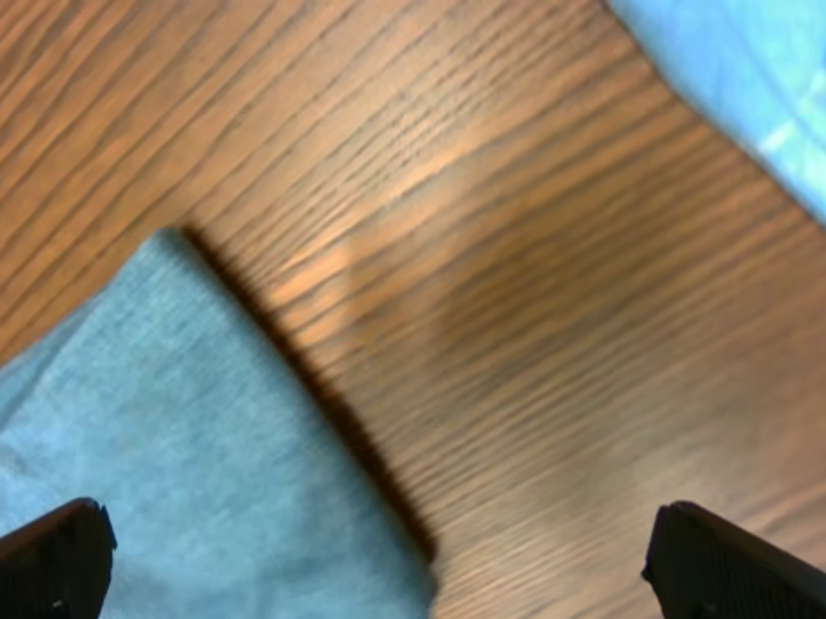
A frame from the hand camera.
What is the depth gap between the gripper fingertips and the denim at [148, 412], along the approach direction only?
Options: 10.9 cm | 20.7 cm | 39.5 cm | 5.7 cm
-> 10.9 cm
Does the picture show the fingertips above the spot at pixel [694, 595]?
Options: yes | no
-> yes
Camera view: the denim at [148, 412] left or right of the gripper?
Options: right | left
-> left
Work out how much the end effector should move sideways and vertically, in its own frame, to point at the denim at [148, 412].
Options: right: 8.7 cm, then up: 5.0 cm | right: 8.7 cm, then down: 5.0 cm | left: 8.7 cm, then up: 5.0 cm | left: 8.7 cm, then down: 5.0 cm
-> left: 8.7 cm, then down: 5.0 cm
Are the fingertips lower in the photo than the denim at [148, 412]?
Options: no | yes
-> yes
